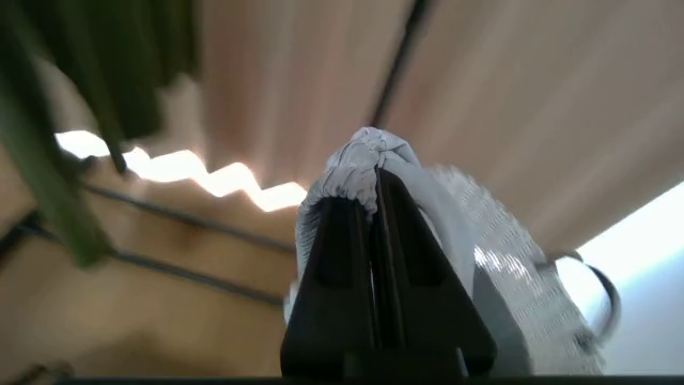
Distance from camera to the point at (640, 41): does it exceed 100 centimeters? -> No.
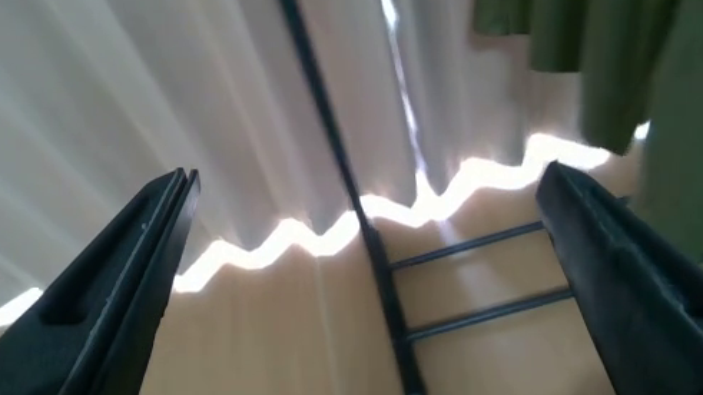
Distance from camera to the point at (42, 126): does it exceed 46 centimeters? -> Yes.
